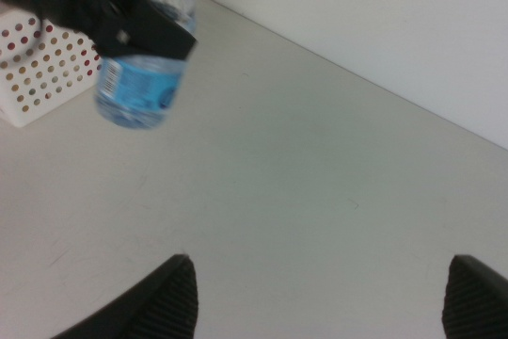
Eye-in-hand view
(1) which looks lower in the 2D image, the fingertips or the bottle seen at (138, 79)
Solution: In the 2D image, the fingertips appear lower than the bottle seen at (138, 79).
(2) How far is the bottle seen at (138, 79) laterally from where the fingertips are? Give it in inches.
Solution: Looks like 5.2 in left.
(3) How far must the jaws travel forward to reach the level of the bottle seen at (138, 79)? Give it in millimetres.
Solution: Close to 228 mm.
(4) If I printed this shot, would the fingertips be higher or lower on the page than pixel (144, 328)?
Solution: The fingertips are higher in the shot.
